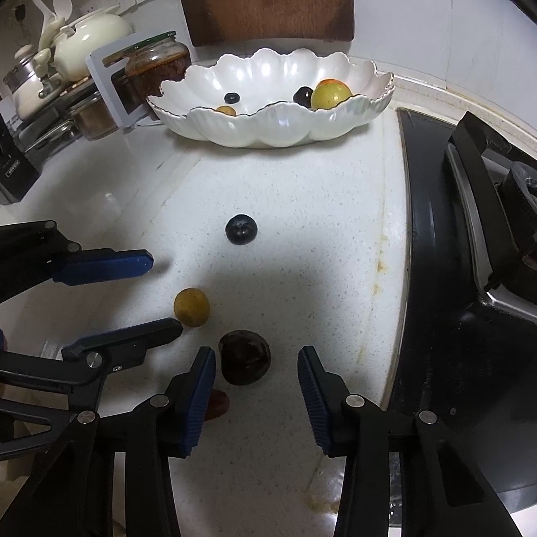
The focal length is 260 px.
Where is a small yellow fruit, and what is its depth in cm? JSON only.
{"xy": [191, 307], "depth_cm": 14.1}
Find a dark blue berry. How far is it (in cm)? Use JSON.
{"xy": [240, 229], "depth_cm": 17.0}
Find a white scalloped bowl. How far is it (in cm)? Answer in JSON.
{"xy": [274, 123], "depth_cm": 16.6}
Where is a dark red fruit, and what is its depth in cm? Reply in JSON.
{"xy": [217, 405], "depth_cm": 11.9}
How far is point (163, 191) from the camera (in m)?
0.225
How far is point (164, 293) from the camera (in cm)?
17.0
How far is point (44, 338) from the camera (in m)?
0.168
